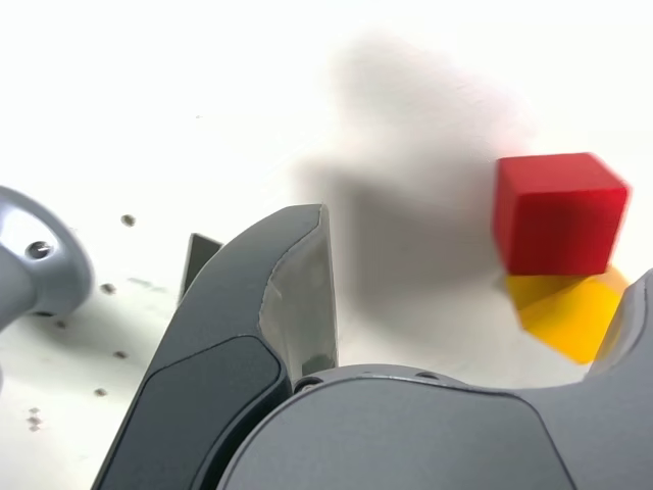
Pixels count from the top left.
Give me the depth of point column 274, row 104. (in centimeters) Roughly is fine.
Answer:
19 centimeters
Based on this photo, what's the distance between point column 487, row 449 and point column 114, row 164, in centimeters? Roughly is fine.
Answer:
23 centimeters
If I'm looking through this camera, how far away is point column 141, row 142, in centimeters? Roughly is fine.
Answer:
21 centimeters
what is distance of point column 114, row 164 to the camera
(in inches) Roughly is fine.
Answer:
9 inches
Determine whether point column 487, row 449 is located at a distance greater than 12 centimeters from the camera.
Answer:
no
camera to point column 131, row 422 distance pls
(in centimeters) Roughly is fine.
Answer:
7 centimeters
